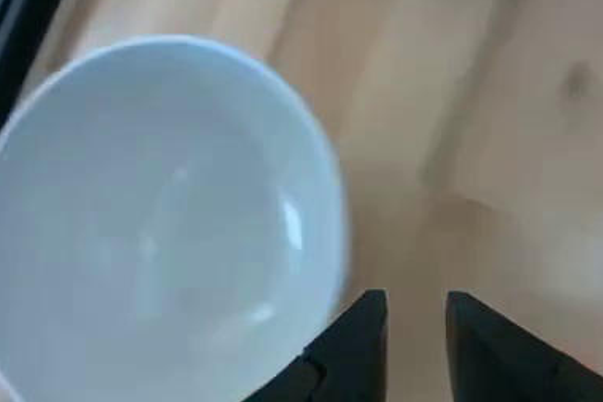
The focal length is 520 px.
remaining stroke from the fingertips to the white bowl at 154,250: 0.132 metres
gripper lateral delta to the white bowl at 154,250: 0.115 metres left
